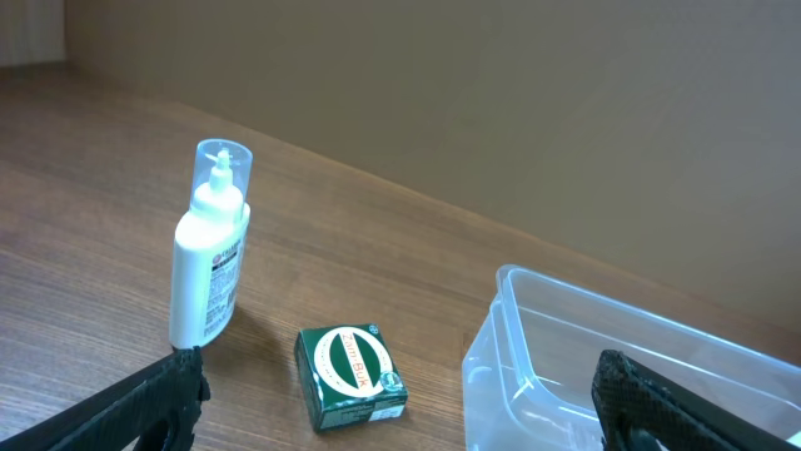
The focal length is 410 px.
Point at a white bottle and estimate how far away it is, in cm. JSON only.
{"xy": [213, 226], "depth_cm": 23.0}
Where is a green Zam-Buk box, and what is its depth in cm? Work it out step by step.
Pixel: (354, 388)
Endpoints: (342, 326), (360, 422)
Apparent span = √((360 − 342)² + (422 − 326)²) = 98 px
True span ≈ 6.5 cm
Distance from the camera = focal length × true span / apparent span = 410 × 6.5 / 98 = 27.2 cm
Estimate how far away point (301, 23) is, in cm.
53.7
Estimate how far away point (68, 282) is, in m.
0.28
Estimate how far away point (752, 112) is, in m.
0.53
